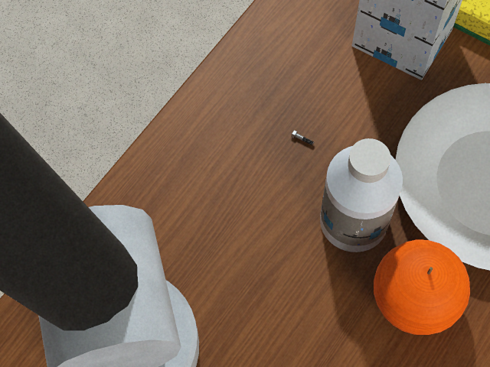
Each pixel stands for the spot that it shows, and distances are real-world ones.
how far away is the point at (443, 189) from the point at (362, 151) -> Straight line: 14.6 centimeters.
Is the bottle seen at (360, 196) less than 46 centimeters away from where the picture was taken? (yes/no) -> no
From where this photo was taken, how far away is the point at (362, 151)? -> It's roughly 66.6 centimeters from the lens.
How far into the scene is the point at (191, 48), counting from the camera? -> 165.3 centimeters.
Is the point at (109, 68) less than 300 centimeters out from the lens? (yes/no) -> yes
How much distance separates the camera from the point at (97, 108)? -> I'd say 160.3 centimeters.
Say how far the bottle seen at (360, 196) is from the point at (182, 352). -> Looks like 17.9 centimeters.
